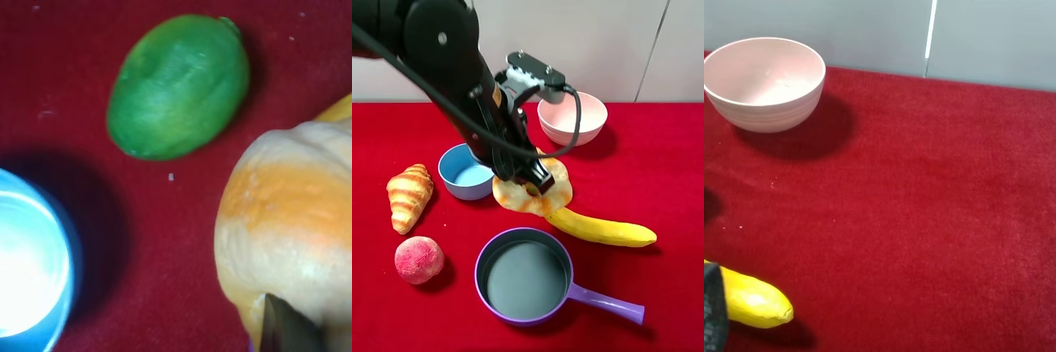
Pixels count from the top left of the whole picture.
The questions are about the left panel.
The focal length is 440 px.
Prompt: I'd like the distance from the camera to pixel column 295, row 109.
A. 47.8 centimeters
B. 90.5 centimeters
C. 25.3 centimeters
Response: C

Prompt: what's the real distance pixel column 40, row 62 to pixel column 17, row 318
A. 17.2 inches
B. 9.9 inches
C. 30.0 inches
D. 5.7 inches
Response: D

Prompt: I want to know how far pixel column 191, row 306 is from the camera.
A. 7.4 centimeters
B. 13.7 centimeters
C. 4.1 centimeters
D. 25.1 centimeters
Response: D

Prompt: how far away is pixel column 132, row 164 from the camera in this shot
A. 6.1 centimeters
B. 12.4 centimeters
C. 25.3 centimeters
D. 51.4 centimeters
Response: C

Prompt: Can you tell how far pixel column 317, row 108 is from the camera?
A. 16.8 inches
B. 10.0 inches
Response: B

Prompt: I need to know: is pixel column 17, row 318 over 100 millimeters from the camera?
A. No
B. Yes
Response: B

